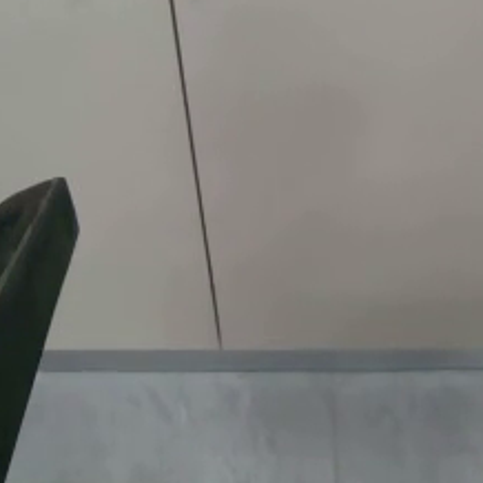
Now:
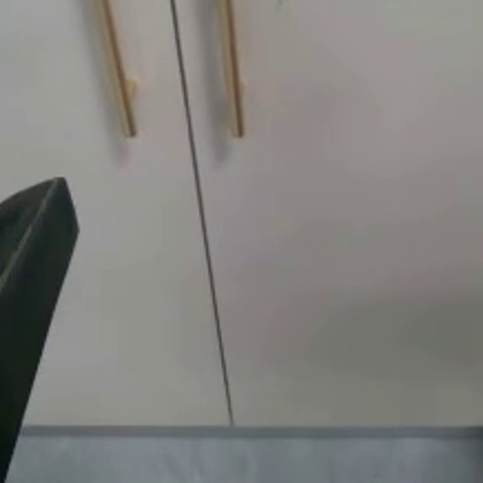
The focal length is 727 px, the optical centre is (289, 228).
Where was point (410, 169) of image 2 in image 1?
[426, 0]
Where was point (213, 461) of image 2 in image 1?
[201, 397]
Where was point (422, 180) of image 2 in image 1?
[439, 16]
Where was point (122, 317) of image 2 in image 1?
[91, 206]
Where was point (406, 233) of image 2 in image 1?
[420, 91]
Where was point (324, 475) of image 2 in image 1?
[325, 411]
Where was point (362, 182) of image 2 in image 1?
[368, 19]
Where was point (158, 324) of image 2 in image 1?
[132, 216]
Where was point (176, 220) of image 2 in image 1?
[149, 72]
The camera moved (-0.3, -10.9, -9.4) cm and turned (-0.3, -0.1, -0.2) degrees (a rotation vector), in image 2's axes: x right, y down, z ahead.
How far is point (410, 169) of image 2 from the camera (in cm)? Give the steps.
Match in image 1: (426, 0)
Lens distortion: small
Corrected for the turn = (426, 0) rotated by (0.3, 0.1, 0.2) degrees = (428, -4)
Parallax in y = -4 - 169 = -173 px
Pixels from centre = -4 - 228 = -232 px
Depth = (focal length · move down - pixels from centre · move ahead) / parallax = (727 · (-10.9) - (-232) · (-9.4)) / (-173) = (-7924.3 - 2180.8) / (-173) = -10105.1 / (-173) = 58.4 cm
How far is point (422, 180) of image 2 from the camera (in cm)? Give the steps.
Match in image 1: (439, 16)
Lens distortion: small
Corrected for the turn = (439, 16) rotated by (0.3, 0.1, 0.2) degrees = (441, 12)
Parallax in y = 12 - 180 = -168 px
Pixels from centre = 12 - 228 = -216 px
Depth = (focal length · move down - pixels from centre · move ahead) / parallax = (727 · (-10.9) - (-216) · (-9.4)) / (-168) = (-7924.3 - 2030.4) / (-168) = -9954.7 / (-168) = 59.3 cm
